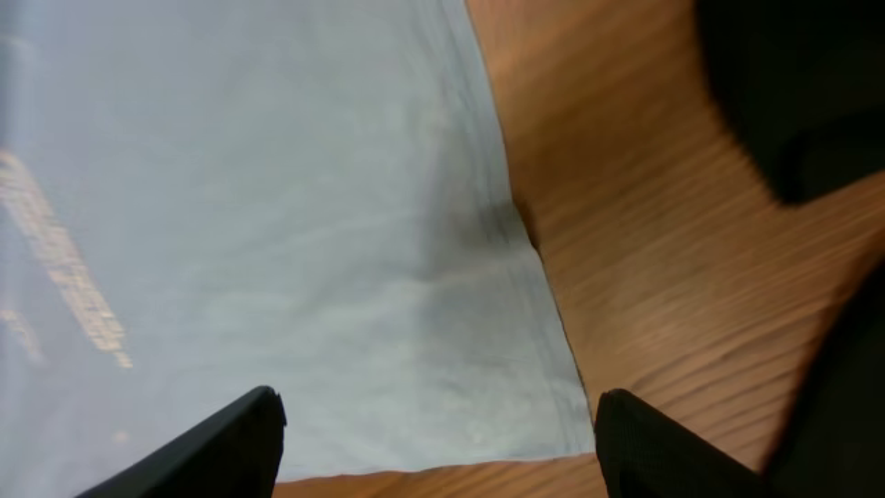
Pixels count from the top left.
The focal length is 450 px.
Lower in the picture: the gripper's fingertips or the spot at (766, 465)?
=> The spot at (766, 465) is lower in the picture.
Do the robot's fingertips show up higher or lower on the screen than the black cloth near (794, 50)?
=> In the 2D image, the robot's fingertips appear lower than the black cloth near (794, 50).
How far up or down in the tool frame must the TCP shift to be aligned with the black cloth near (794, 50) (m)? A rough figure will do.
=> It's 0.07 m up in the gripper's frame.
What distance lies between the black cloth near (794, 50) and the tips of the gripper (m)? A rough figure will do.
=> Something like 0.17 m.
